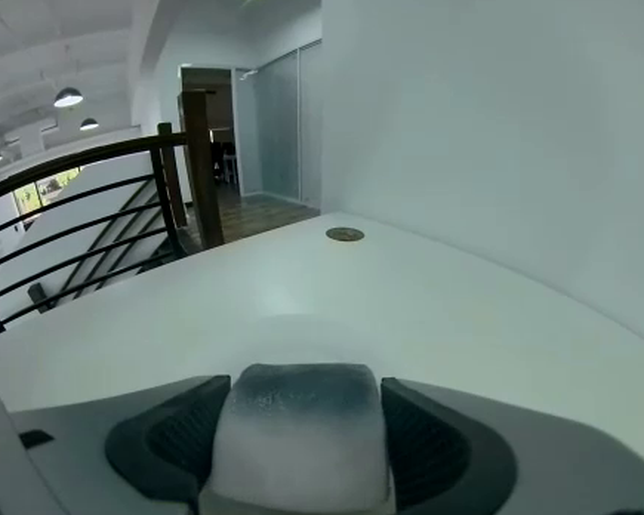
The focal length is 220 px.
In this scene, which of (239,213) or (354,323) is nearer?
(354,323)

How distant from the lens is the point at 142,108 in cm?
306.4

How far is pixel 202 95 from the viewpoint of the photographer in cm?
115.6

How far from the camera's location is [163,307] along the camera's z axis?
0.20 meters

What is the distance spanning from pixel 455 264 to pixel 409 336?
178mm

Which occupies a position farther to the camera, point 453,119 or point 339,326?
point 453,119

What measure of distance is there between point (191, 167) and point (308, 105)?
8.514ft

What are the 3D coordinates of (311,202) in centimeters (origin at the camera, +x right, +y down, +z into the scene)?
(-17.6, -97.8, 385.6)

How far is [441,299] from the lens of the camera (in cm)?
22.9

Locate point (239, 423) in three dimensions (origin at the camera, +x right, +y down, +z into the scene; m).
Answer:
(-0.031, 0.064, 0.069)

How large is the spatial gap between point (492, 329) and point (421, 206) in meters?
0.24

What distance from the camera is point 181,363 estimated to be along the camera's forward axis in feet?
0.47

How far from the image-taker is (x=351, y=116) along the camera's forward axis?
40.4cm

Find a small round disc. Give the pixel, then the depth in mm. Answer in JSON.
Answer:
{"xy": [345, 234], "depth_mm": 383}

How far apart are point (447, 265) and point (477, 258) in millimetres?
72

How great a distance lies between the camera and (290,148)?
375.1 centimetres

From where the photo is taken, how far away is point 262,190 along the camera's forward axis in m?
4.89

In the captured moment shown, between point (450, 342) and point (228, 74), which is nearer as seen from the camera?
point (450, 342)
